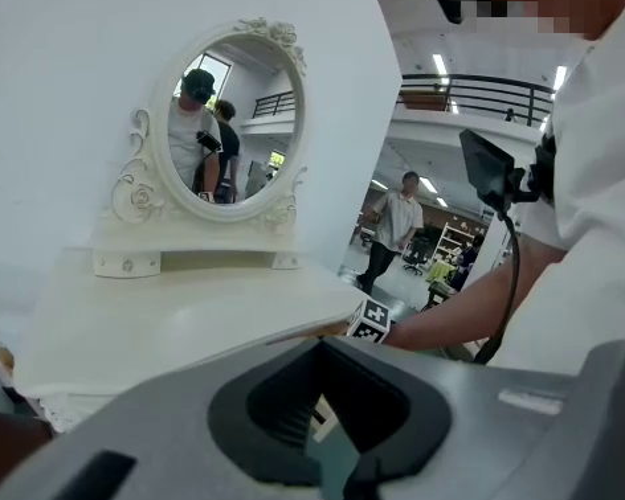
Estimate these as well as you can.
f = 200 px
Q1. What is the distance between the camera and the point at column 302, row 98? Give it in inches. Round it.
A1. About 26 inches.

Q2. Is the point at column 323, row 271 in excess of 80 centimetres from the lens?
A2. Yes

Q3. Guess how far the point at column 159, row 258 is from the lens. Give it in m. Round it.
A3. 0.49 metres, roughly.

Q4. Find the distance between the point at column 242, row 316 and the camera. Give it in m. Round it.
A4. About 0.49 metres from the camera.

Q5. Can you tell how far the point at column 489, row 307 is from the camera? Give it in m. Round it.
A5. The depth is 0.29 metres.

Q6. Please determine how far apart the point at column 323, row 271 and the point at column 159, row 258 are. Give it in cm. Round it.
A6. Approximately 71 centimetres.

